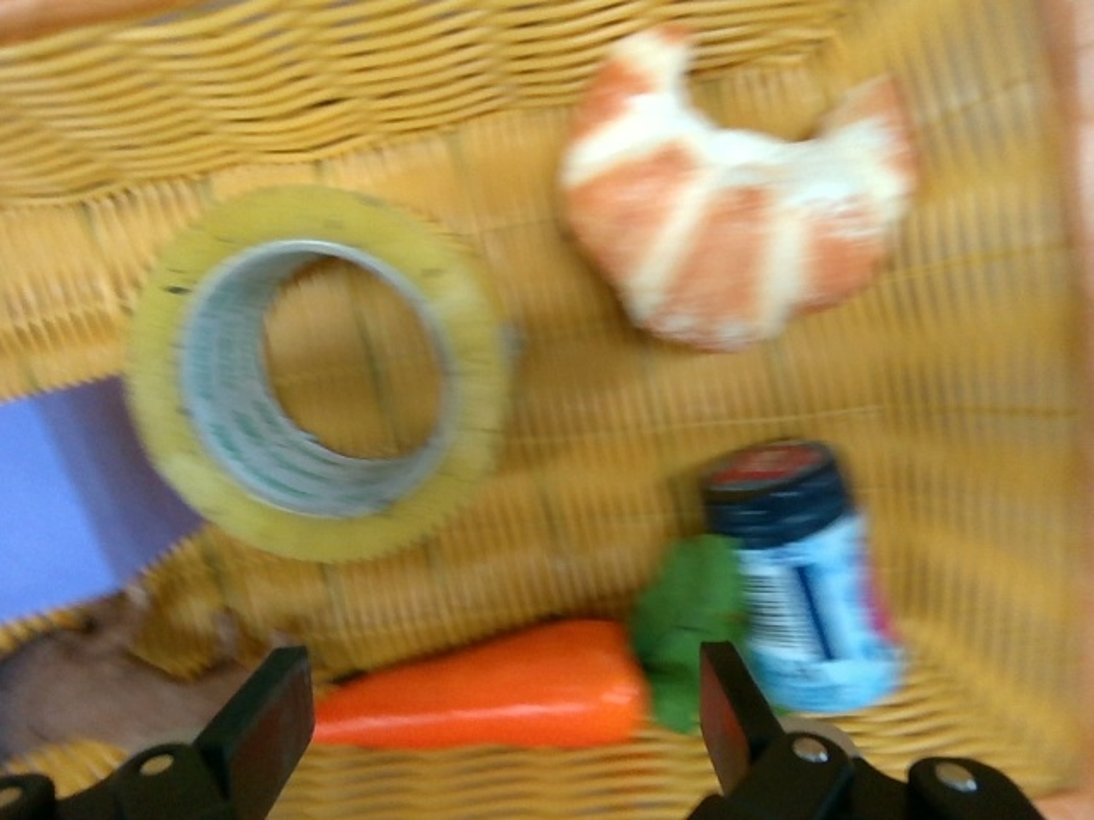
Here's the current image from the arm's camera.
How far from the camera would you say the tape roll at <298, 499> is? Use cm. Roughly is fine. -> approx. 21cm
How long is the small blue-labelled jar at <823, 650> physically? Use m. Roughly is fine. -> approx. 0.09m
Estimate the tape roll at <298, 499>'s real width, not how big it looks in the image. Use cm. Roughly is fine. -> approx. 11cm
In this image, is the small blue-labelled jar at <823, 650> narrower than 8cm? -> yes
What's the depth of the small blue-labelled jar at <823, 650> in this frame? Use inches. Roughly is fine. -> approx. 8in
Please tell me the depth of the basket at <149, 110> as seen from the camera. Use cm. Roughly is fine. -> approx. 19cm
